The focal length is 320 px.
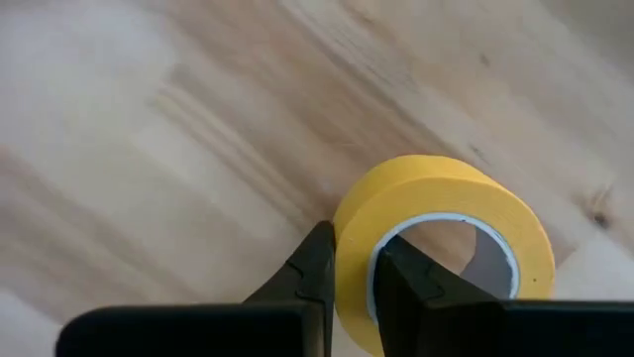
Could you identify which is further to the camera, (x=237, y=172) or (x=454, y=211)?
(x=237, y=172)

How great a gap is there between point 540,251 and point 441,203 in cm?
3.2

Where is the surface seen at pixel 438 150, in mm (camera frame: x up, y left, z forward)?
(11, -45, 127)

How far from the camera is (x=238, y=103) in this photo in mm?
126

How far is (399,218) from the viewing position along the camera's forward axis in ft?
0.27

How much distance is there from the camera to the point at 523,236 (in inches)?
3.36

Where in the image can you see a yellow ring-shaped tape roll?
(447, 213)

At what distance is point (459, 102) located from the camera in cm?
12.3

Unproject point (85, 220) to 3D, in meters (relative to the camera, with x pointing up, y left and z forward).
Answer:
(-0.018, 0.101, 0.135)

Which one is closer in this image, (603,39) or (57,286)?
(603,39)

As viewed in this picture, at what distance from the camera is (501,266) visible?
92mm

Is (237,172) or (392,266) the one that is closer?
(392,266)

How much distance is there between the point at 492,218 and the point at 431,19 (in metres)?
0.08

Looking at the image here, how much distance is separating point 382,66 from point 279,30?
0.04 metres

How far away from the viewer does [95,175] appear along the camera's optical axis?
13.2 centimetres

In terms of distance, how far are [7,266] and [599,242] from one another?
0.25 meters

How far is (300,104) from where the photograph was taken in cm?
12.5

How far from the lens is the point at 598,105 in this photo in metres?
0.12
